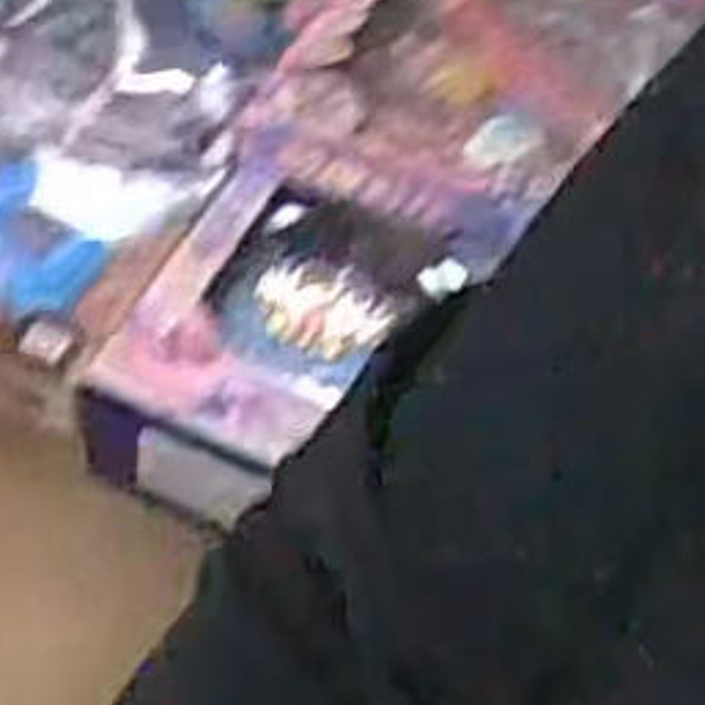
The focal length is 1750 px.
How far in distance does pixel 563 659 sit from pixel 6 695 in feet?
2.298

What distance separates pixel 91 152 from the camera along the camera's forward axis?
1151mm

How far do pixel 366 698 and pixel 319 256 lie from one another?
629 millimetres

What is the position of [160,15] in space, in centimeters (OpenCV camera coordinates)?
(-13.8, -24.3, 124.7)

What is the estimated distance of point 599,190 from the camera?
1.240 ft

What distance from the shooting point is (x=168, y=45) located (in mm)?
1229

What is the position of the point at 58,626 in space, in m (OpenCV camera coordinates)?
(-0.178, 0.167, 1.055)

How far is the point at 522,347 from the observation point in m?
0.398

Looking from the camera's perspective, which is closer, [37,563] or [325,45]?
[37,563]

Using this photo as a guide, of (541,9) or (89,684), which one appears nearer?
(89,684)

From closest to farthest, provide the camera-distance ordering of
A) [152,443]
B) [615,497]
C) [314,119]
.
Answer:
[615,497] → [152,443] → [314,119]

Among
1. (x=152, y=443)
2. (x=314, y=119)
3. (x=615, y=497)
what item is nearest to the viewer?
(x=615, y=497)

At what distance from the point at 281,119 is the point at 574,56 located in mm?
229

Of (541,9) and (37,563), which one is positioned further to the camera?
(541,9)

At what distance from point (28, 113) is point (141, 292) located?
8.05 inches

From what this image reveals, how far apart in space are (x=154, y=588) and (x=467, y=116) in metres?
0.370

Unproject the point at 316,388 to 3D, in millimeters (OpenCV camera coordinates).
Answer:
(-20, 20, 966)

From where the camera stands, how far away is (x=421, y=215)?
3.477ft

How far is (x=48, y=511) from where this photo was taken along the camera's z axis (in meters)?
1.060

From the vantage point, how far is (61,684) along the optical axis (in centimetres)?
105.2

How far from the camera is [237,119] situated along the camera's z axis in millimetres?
1152

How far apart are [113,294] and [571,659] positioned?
67.9cm

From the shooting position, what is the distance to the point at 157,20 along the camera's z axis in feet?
4.073
